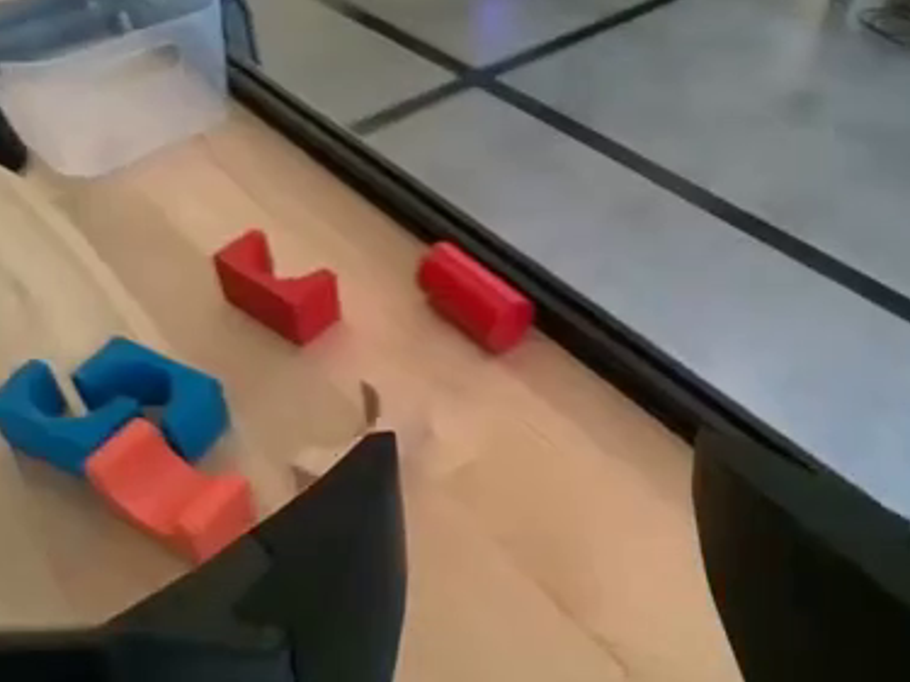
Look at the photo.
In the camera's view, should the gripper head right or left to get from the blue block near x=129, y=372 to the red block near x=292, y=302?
right
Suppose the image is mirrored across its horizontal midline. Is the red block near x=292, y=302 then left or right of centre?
left
